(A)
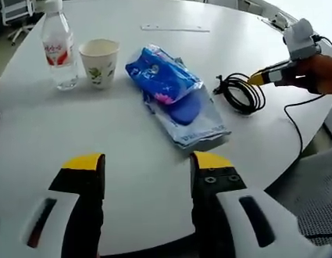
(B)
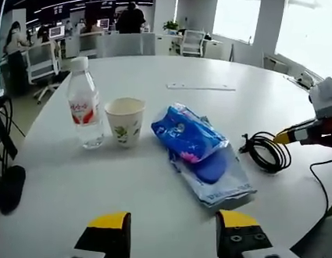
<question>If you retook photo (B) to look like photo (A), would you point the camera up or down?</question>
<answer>down</answer>
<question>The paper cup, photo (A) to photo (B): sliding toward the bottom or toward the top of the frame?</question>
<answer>toward the bottom</answer>
